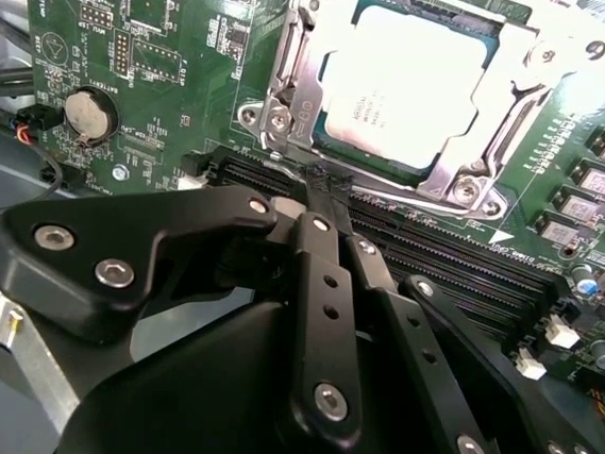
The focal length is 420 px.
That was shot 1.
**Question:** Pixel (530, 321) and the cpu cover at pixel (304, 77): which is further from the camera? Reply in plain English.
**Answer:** It would be pixel (530, 321).

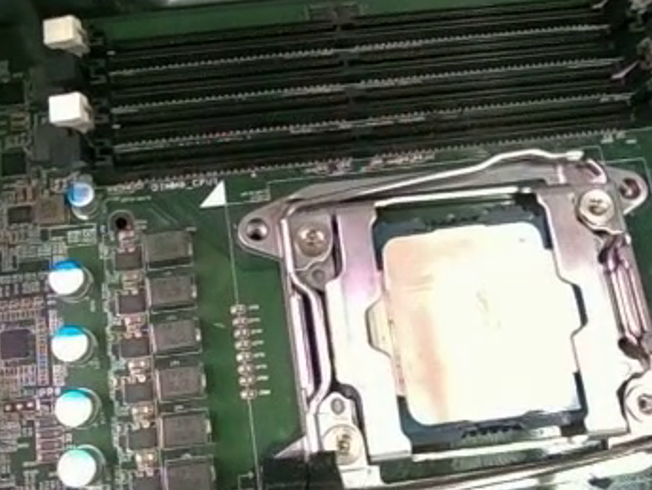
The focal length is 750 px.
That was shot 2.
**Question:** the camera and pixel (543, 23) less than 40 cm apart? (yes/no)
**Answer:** yes

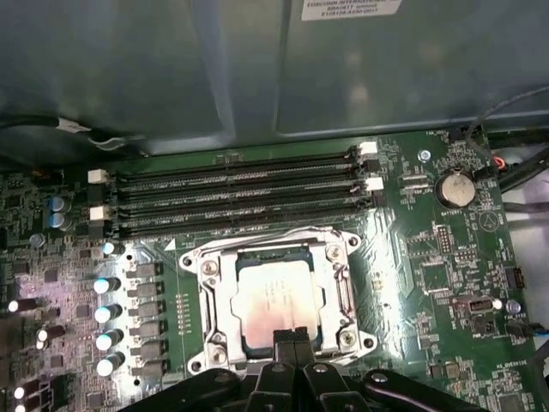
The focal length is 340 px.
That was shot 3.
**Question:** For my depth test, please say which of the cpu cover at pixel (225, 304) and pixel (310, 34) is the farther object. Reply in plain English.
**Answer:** The cpu cover at pixel (225, 304).

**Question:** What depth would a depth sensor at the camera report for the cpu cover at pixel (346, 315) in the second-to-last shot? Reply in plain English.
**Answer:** Depth: 17.4 cm.

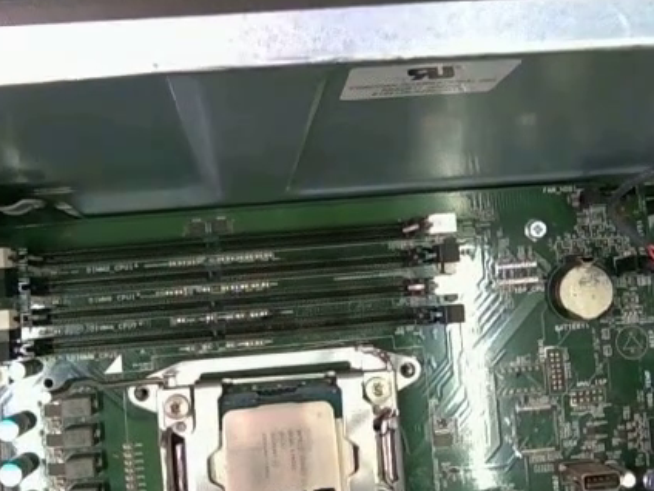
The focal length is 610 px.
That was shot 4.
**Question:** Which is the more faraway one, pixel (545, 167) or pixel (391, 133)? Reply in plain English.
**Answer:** Pixel (545, 167), I'd say.

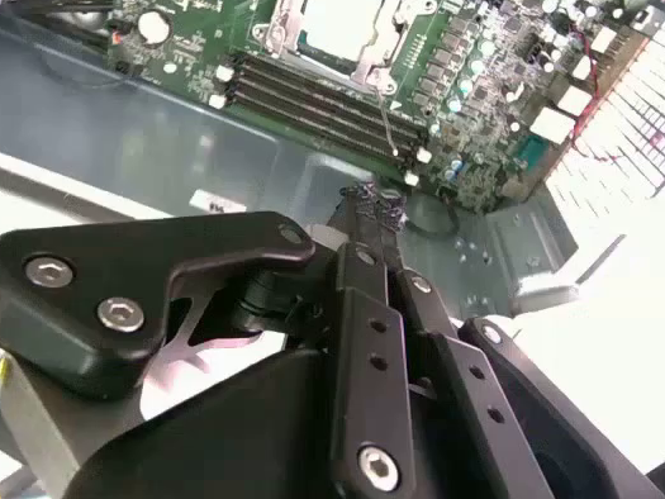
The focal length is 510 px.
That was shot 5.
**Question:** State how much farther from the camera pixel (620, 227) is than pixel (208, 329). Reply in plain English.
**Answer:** Roughly 8.8 cm farther from the camera.

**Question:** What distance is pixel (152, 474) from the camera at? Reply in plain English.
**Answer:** Somewhere near 5.6 cm.

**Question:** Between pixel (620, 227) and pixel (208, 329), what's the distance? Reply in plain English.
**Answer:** About 16.2 cm apart.

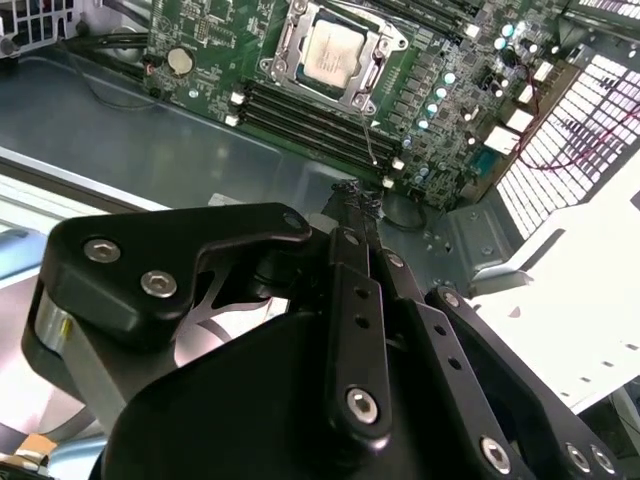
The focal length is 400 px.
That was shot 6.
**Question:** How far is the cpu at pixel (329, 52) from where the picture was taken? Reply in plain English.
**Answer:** I'd say 30.4 cm.

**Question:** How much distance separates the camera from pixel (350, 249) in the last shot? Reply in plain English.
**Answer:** It's roughly 11.4 cm from the lens.

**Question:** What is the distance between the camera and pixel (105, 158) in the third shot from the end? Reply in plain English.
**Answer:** Around 15.6 cm.

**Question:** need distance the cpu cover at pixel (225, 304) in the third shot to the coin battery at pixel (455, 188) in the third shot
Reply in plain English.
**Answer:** Just about 14.7 cm.

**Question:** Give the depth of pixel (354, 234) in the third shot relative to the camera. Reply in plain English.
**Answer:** Approximately 19.5 cm.

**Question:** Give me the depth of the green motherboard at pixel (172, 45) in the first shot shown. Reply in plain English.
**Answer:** About 15.1 cm.

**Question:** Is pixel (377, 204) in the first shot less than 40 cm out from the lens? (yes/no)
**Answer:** yes

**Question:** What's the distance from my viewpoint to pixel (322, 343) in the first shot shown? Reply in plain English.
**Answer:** 7.4 cm or so.

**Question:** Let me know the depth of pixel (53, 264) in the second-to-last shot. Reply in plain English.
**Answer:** About 7.3 cm.

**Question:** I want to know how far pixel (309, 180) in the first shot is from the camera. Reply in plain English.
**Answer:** 15.1 cm.

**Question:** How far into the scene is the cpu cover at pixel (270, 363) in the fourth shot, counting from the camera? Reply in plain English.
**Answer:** I'd say 21.2 cm.

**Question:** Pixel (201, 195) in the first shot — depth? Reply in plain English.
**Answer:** It's about 10.1 cm away.

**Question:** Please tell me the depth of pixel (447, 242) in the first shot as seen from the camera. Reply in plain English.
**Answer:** That's 16.3 cm.

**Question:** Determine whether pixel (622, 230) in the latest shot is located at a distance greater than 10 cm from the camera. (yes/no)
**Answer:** yes

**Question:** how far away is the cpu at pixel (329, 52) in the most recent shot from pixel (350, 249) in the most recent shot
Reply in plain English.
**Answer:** About 23.9 cm.

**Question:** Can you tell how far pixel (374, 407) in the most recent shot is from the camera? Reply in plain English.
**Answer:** Approximately 6.3 cm.

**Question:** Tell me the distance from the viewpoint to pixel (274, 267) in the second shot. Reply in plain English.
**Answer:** 17.9 cm from the camera.

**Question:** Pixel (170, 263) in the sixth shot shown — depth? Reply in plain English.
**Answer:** 7.8 cm, roughly.

